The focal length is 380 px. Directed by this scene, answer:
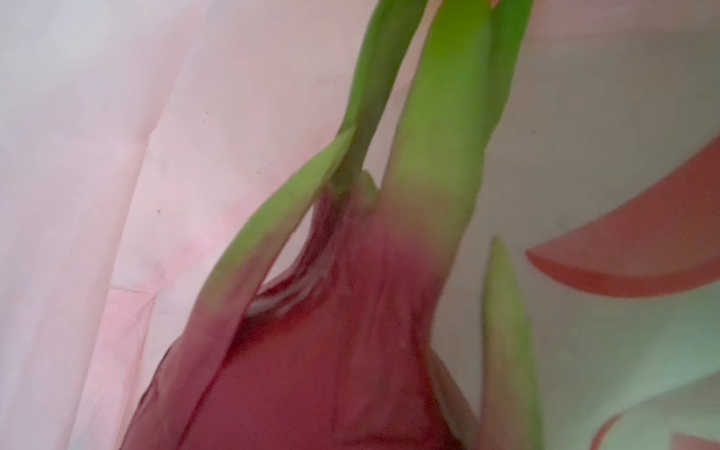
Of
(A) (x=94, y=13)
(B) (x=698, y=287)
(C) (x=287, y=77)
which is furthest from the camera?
(A) (x=94, y=13)

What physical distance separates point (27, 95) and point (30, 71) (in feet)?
0.043

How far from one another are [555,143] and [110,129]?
7.56 inches

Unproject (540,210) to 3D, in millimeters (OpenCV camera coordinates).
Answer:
(55, -4, 130)

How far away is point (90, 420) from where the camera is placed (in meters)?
0.171

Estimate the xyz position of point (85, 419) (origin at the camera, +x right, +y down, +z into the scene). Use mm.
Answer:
(-144, 95, 172)

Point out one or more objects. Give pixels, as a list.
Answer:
- dragon fruit [298,435]

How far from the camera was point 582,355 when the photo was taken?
0.124 m

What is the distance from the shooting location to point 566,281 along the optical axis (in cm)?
12.6

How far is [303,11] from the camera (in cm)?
15.2

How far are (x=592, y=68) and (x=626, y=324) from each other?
0.072 m

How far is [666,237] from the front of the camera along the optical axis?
12.2 centimetres

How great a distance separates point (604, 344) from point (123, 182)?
0.661ft

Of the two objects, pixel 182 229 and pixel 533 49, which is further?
pixel 182 229

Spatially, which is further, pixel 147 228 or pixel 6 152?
pixel 6 152

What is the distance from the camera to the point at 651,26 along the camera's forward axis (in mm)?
127

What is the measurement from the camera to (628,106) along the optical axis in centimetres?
12.7

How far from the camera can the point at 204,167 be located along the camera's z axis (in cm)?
16.0
